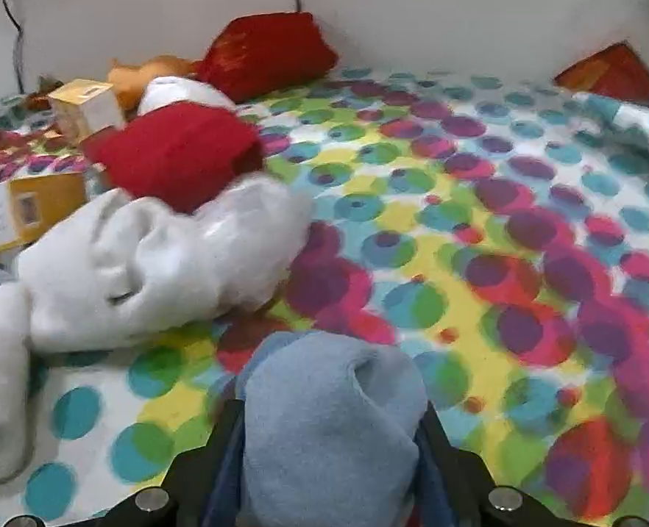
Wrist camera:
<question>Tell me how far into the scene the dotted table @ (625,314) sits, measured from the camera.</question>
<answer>15.1 cm.</answer>
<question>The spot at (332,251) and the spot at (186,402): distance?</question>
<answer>8.9 cm.</answer>
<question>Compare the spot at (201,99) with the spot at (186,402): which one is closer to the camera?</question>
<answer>The spot at (186,402).</answer>
